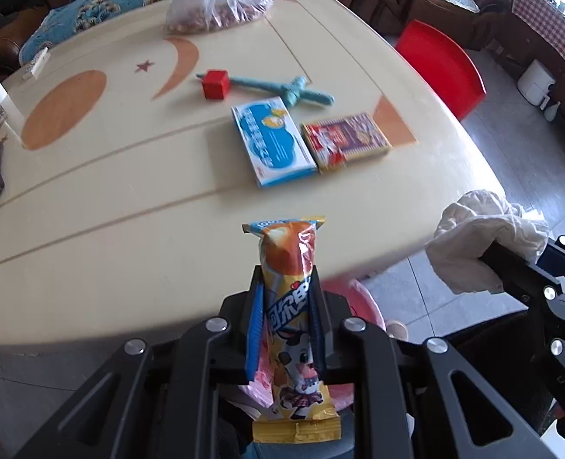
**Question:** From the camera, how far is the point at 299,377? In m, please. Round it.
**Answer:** About 0.10 m.

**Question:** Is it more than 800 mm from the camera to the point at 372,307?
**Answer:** No.

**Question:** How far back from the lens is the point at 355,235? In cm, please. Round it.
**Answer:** About 26 cm.

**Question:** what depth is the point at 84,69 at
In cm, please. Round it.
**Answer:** About 36 cm.

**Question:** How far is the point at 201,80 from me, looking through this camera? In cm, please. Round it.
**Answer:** About 33 cm.

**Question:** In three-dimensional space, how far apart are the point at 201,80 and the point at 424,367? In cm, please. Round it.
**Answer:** About 41 cm.

